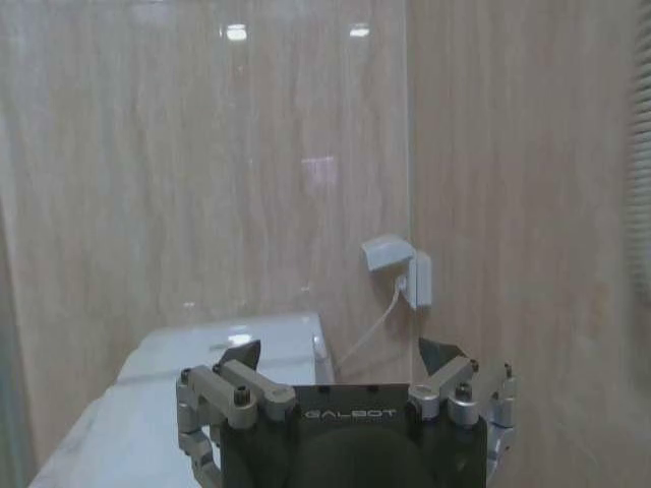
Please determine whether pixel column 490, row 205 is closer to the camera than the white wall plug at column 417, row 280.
Yes
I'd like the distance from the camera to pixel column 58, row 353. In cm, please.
83.1 centimetres
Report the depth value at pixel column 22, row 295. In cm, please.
82.0 centimetres
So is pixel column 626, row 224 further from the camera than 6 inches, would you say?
Yes
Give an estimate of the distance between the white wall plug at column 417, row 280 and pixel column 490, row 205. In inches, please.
10.0 inches
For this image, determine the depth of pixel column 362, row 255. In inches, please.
34.6 inches
